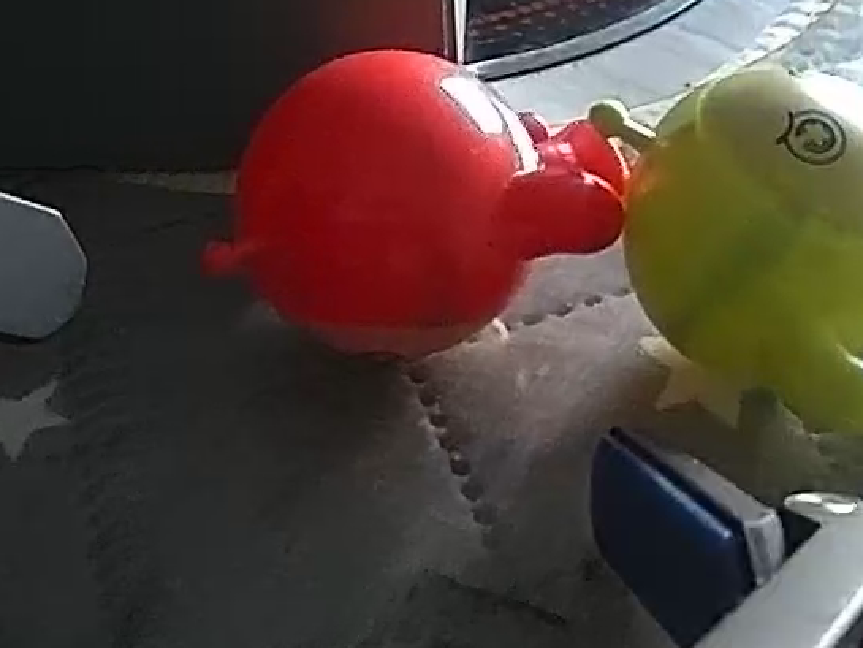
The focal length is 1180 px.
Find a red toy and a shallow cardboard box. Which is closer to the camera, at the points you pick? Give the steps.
Red toy: pixel (395, 205), depth ≈ 16.5 cm
Shallow cardboard box: pixel (121, 11), depth ≈ 21.9 cm
Depths: 16.5 < 21.9
Answer: red toy
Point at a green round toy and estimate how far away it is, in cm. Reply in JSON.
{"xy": [781, 255], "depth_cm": 15.1}
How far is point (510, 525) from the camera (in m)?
0.164
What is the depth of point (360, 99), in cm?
17.2
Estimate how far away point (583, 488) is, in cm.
16.7
